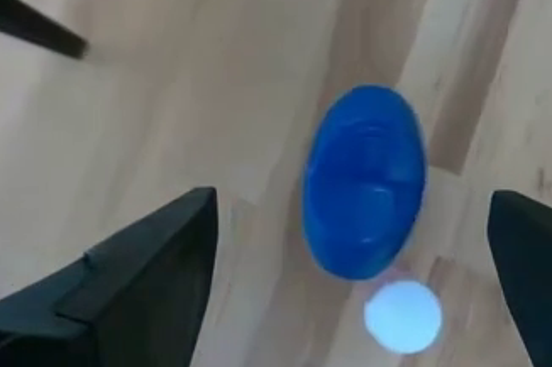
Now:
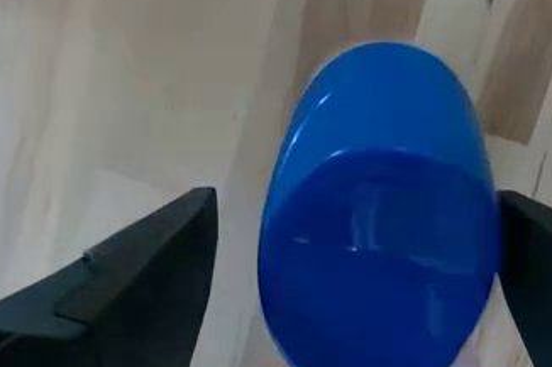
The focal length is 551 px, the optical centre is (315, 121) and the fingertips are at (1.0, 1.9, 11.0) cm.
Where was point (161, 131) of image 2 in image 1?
[220, 159]
